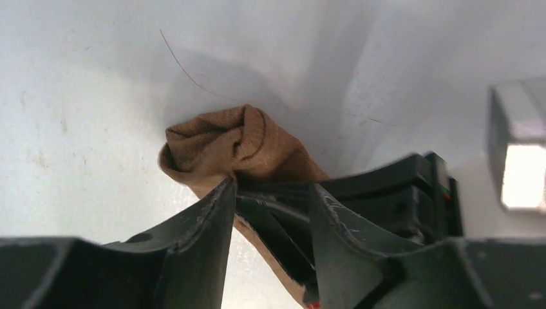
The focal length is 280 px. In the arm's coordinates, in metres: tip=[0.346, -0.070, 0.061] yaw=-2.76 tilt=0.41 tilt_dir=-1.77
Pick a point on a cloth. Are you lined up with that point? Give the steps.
Cloth: pixel (230, 143)
Spot straight below the gripper: (264, 168)
Error right in the image ≈ -0.018 m
Error up in the image ≈ 0.019 m
Image right, in the arm's axes = (cos(yaw), sin(yaw)) = (cos(-2.76), sin(-2.76)) = (-0.928, -0.372)
Image up, in the arm's axes = (-sin(yaw), cos(yaw)) = (0.372, -0.928)
Move = error right × image right + error up × image up = -0.018 × (-0.928, -0.372) + 0.019 × (0.372, -0.928) = (0.024, -0.011) m
Goal = tip + move = (0.346, -0.070) + (0.024, -0.011) = (0.370, -0.081) m
Length of the move = √(0.024² + (-0.011)²) = 0.026 m
Lined up (within 0.02 m)? 0.026 ≥ 0.02, so no
